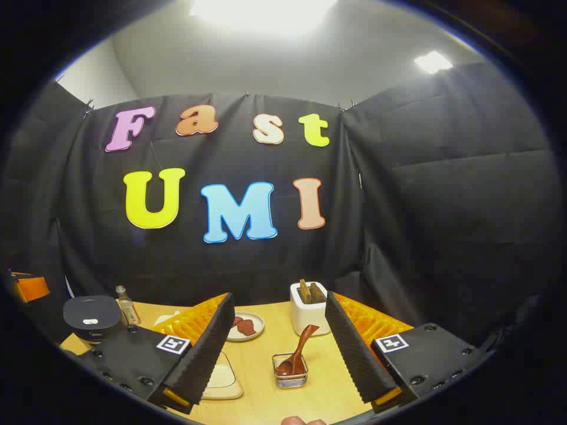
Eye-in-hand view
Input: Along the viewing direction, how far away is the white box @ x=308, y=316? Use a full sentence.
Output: The camera is separated from the white box @ x=308, y=316 by 49.6 centimeters.
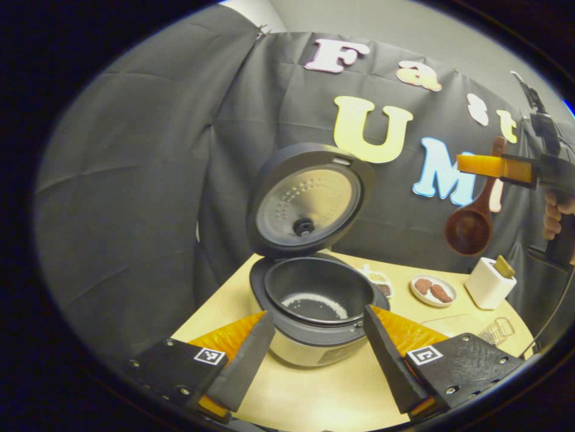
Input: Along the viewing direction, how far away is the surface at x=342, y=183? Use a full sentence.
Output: The camera is separated from the surface at x=342, y=183 by 34.1 centimeters.
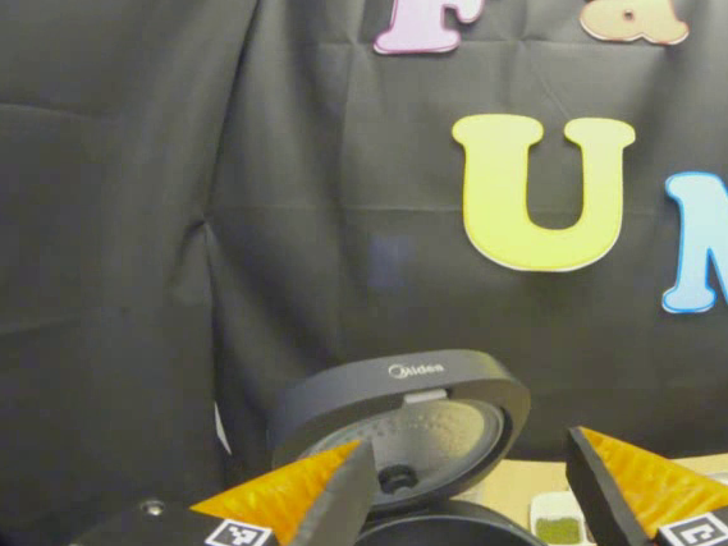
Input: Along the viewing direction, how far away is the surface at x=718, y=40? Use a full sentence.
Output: The camera is separated from the surface at x=718, y=40 by 50.5 centimeters.
